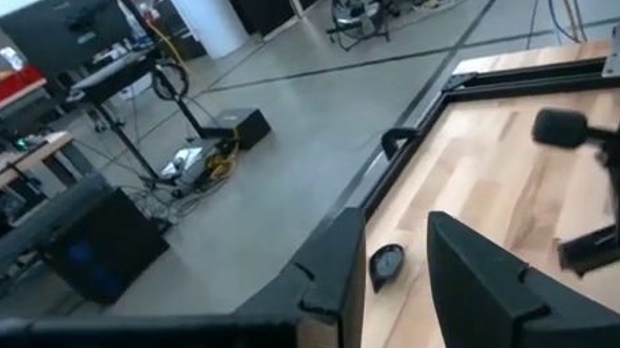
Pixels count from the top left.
> For this image, determine the depth of pixel (148, 178). (in meters)
3.53 meters
> Now determine: pixel (241, 116) or pixel (91, 188), which is farther from the camera?
pixel (241, 116)
> Between pixel (286, 223) and pixel (352, 89), which is at greater depth?
pixel (352, 89)
> Out of pixel (574, 80) and pixel (61, 60), which one is the farther away?
pixel (61, 60)
> Measure how far pixel (241, 116) and pixel (91, 188) are from each other. (in meters)
1.26 meters
